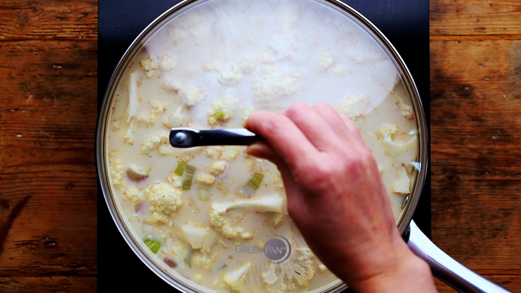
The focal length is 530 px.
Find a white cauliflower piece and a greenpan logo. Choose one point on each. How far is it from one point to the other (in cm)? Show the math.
White cauliflower piece: pixel (244, 205), depth ≈ 46.0 cm
Greenpan logo: pixel (270, 249), depth ≈ 46.6 cm
Offset across the image ≈ 4.5 cm
Depth offset = 46.6 - 46.0 = 0.6 cm
Distance = √(offset across the image² + depth offset²) = √(4.5² + 0.6²) = 4.5 cm
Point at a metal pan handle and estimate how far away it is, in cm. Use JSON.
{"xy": [448, 266], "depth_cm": 44.4}
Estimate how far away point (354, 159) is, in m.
0.353
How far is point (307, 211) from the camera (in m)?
0.362
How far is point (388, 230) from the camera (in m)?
0.368
